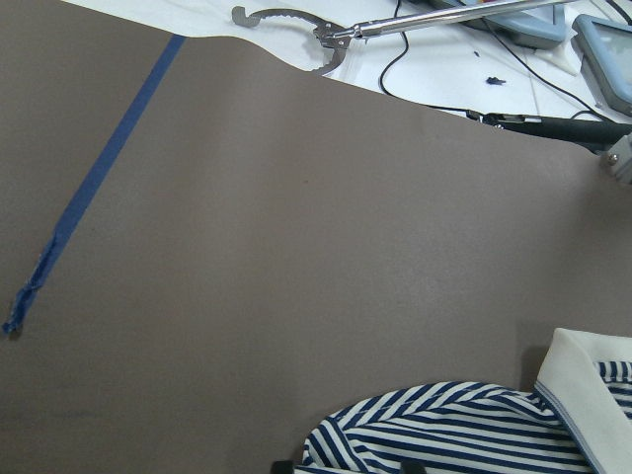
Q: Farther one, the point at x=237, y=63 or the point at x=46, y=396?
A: The point at x=237, y=63
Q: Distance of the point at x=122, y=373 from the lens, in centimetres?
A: 21.3 cm
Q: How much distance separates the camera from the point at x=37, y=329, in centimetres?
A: 21.4 cm
